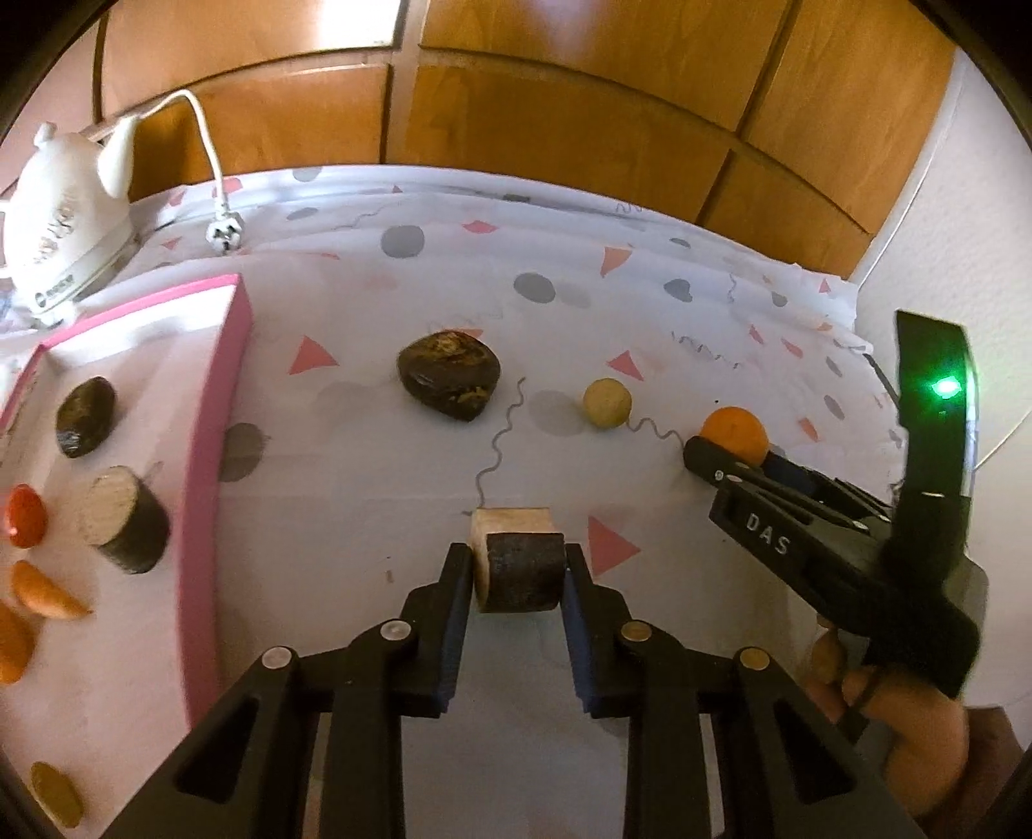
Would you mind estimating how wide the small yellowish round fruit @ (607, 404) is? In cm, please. Looks like 2.6 centimetres.
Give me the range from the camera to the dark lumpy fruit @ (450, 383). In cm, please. Approximately 16.7 centimetres.
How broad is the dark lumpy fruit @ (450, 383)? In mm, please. About 46 millimetres across.
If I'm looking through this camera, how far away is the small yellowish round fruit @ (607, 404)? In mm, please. Depth: 183 millimetres.
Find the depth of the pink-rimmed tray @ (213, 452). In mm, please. 124 millimetres.
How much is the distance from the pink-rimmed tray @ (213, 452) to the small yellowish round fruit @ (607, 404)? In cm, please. Roughly 17.4 centimetres in a straight line.
